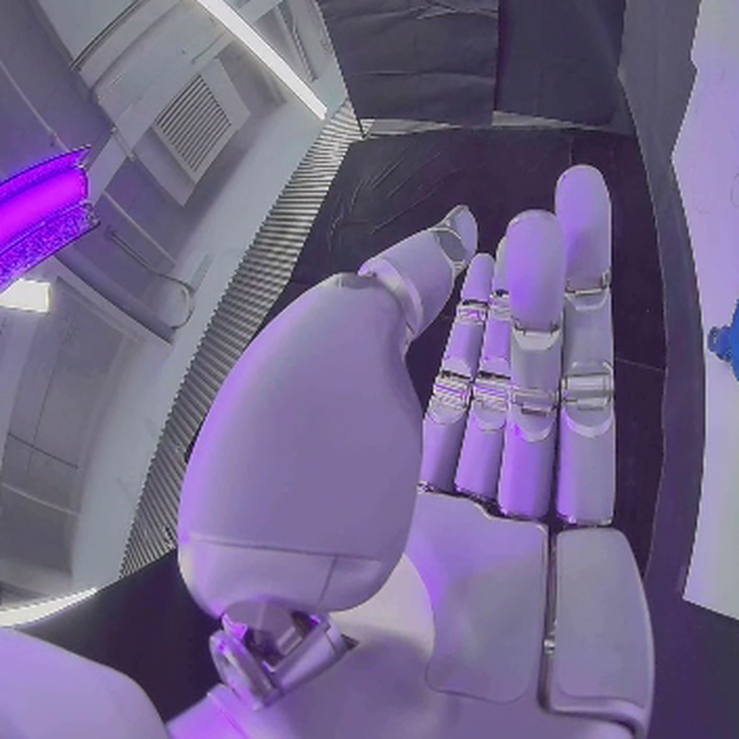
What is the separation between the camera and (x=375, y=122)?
4.275 feet

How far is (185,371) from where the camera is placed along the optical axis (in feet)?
3.701

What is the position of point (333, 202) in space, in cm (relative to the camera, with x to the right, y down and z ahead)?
(-16.6, -58.7, 116.8)

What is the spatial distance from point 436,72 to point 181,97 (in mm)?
1354

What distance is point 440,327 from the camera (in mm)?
744

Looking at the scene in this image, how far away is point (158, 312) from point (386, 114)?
56.82 inches

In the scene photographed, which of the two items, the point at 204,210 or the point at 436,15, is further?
the point at 204,210

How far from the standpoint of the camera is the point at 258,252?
1.258 metres

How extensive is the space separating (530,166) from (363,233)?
657mm

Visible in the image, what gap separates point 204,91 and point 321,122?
75.2 centimetres

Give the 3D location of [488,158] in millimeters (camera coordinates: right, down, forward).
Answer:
(447, -639, 895)

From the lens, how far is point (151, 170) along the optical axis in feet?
3.755

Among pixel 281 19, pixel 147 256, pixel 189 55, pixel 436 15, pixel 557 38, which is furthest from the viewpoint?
pixel 281 19

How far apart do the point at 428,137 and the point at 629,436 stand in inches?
46.78

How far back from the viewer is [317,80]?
193.6 cm

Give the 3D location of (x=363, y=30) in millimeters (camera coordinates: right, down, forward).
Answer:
(-58, -1137, 860)

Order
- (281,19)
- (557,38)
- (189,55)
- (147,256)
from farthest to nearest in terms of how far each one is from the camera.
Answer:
1. (281,19)
2. (147,256)
3. (189,55)
4. (557,38)

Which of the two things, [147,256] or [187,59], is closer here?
[187,59]

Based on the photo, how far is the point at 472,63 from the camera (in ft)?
2.598

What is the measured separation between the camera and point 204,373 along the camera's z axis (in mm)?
1107

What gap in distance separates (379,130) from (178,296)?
1.237 meters

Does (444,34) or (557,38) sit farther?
(444,34)

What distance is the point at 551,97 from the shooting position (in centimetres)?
73.4
